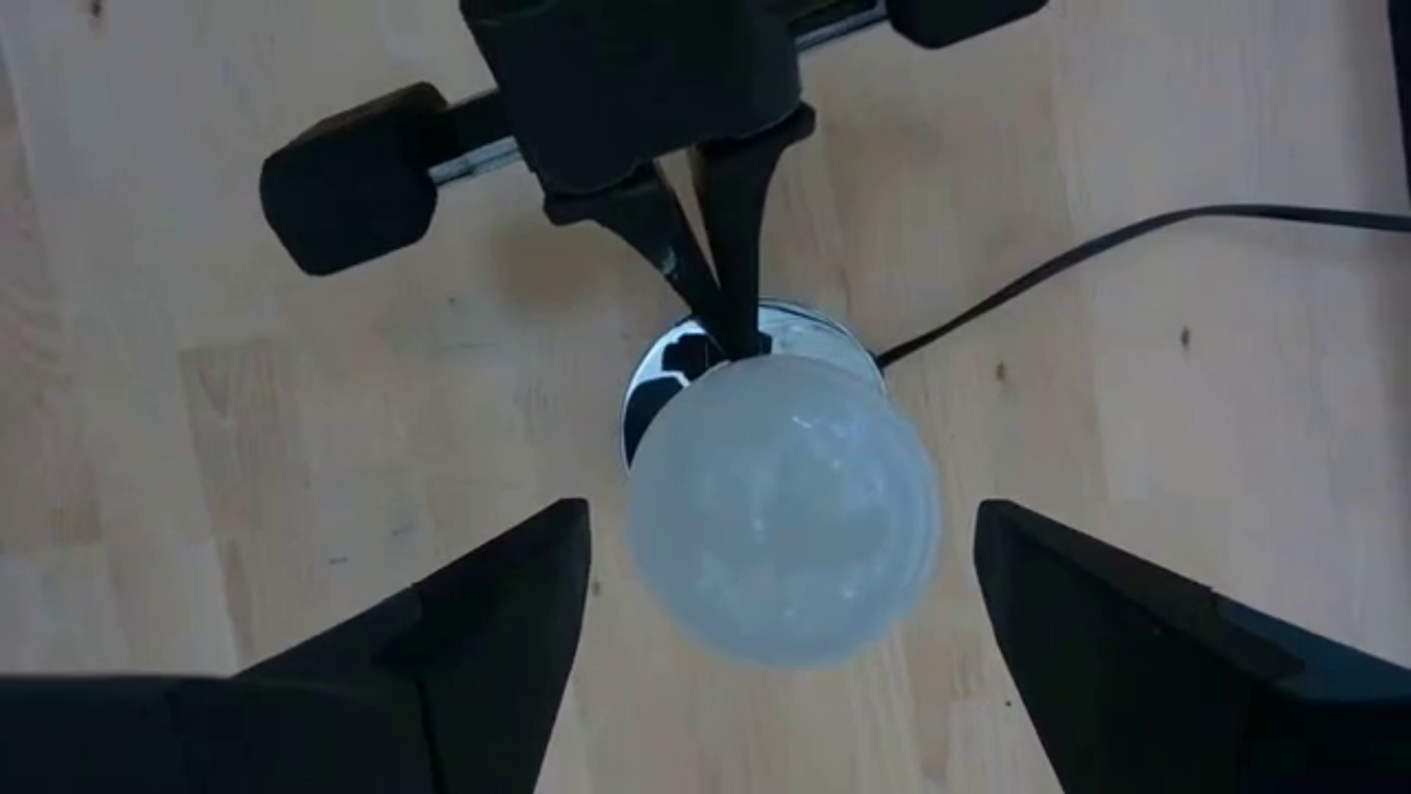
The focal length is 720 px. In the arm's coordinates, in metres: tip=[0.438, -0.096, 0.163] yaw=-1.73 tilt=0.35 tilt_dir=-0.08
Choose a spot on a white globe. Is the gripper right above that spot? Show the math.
White globe: at (785, 492)
Where the gripper would land: (773, 504)
Gap right in the picture ≈ 0.002 m
Gap up in the picture ≈ 0.002 m
Picture right, in the arm's axes = (cos(yaw), sin(yaw)) = (cos(-1.73), sin(-1.73)) = (-0.159, -0.987)
Picture up, in the arm's axes = (-sin(yaw), cos(yaw)) = (0.987, -0.159)
Move = gap right × picture right + gap up × picture up = 0.002 × (-0.159, -0.987) + 0.002 × (0.987, -0.159) = (0.002, -0.002) m
Goal = tip + move = (0.438, -0.096) + (0.002, -0.002) = (0.440, -0.098) m
Distance to move = √(0.002² + (-0.002)²) = 0.003 m
Lined up (within 0.02 m)? 0.003 < 0.02, so yes
